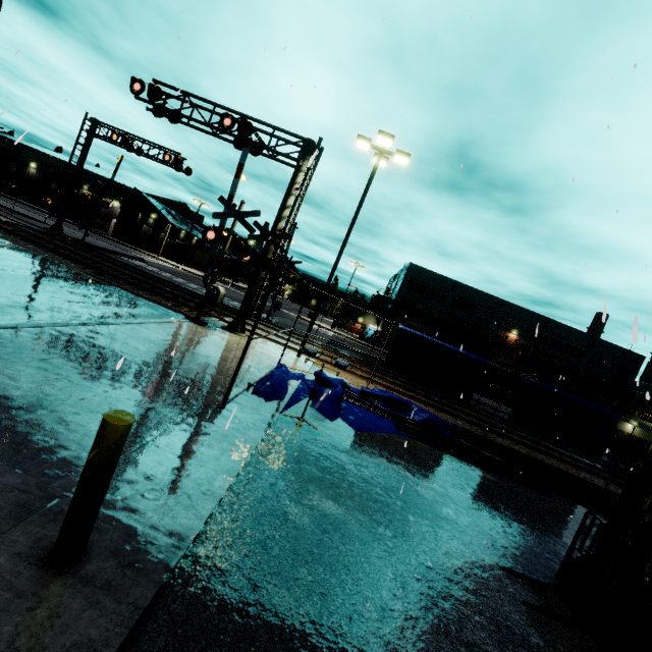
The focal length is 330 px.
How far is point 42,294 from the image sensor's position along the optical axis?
31.2ft

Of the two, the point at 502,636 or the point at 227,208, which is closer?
the point at 502,636

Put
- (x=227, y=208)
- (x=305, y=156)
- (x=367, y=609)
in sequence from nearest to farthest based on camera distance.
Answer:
(x=367, y=609), (x=227, y=208), (x=305, y=156)

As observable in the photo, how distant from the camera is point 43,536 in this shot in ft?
8.54

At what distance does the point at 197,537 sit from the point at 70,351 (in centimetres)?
462

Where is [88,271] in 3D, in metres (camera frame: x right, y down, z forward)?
(-11.37, -2.61, 15.59)

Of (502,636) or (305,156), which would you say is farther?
(305,156)

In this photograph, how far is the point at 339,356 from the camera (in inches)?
786

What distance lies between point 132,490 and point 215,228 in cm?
1109

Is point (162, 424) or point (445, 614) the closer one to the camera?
point (445, 614)

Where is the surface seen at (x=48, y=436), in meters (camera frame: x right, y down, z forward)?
(-3.14, 1.25, 3.69)

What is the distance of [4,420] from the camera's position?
3664mm

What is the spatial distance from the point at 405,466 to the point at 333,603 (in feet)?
15.4

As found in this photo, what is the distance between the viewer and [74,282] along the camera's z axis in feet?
41.4

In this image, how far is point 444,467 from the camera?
28.1 feet

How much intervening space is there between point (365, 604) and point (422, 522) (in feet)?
7.88

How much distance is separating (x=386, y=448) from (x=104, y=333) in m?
7.33

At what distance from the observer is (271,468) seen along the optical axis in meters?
5.19

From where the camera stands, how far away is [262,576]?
322cm

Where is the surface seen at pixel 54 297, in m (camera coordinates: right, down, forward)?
(-8.07, -0.83, 9.69)

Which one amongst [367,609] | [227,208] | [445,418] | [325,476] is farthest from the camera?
[445,418]

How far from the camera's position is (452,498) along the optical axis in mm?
6836

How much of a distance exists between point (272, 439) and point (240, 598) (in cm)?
327
